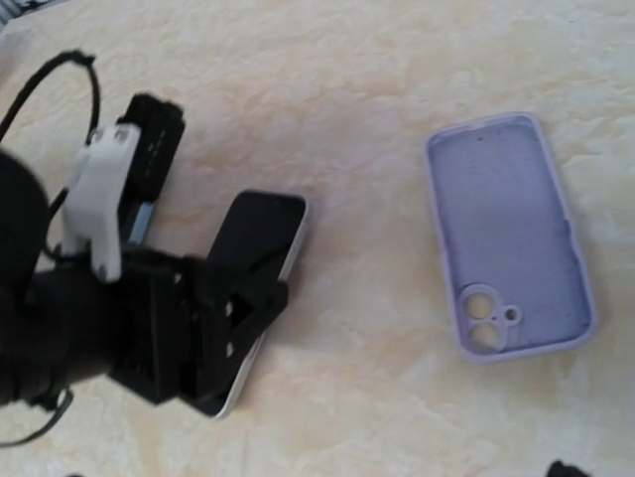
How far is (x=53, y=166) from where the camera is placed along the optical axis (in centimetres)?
47.6

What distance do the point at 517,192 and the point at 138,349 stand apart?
23.0cm

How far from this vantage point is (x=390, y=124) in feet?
1.144

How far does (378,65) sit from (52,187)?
329 millimetres

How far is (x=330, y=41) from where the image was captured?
40.6 centimetres

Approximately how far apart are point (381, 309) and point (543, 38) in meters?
0.229

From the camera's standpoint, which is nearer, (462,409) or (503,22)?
(462,409)

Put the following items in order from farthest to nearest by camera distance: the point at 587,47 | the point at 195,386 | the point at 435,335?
the point at 587,47
the point at 435,335
the point at 195,386

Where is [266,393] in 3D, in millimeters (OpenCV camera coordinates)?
(-28, 93, 298)

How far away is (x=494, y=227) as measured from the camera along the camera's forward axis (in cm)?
29.0

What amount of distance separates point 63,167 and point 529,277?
429mm

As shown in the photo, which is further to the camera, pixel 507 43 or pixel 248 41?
pixel 248 41

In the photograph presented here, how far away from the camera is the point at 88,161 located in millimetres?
233

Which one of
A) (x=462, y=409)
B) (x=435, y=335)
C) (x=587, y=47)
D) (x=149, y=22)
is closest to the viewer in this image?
(x=462, y=409)

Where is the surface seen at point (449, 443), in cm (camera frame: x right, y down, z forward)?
(7.2, 10.7, 25.0)

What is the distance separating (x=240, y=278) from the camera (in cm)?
25.2

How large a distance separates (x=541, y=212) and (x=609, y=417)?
0.398 feet

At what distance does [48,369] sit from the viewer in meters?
0.196

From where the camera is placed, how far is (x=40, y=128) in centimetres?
51.7

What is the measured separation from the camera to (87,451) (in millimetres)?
324

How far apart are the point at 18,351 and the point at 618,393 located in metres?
0.281

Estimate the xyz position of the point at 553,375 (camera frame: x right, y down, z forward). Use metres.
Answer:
(0.126, 0.071, 0.246)

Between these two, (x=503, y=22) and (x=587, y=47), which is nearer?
(x=587, y=47)
